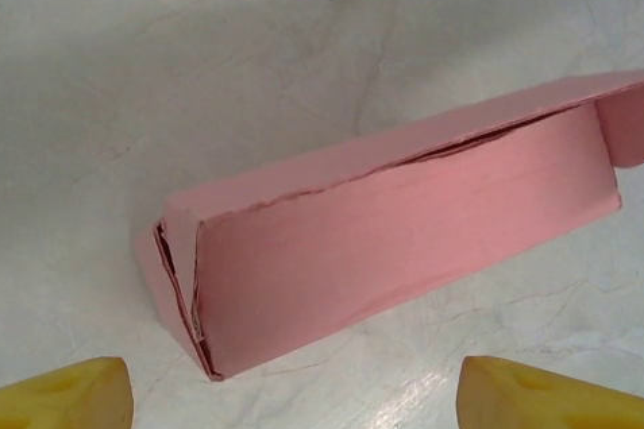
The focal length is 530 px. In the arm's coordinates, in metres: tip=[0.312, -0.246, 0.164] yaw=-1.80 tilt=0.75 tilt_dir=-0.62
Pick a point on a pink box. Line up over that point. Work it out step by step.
Pink box: pixel (262, 259)
Spot straight below the gripper: (237, 364)
Error right in the image: about 0.004 m
Error up in the image: about 0.026 m
Image right, in the arm's axes = (cos(yaw), sin(yaw)) = (cos(-1.80), sin(-1.80)) = (-0.227, -0.974)
Image up, in the arm's axes = (-sin(yaw), cos(yaw)) = (0.974, -0.227)
Move = error right * image right + error up * image up = 0.004 * (-0.227, -0.974) + 0.026 * (0.974, -0.227) = (0.024, -0.010) m
Goal = tip + move = (0.312, -0.246) + (0.024, -0.010) = (0.336, -0.256) m
Length of the move = sqrt(0.024^2 + (-0.010)^2) = 0.026 m
Lined up before moving (within 0.02 m)? 0.026 >= 0.02, so no
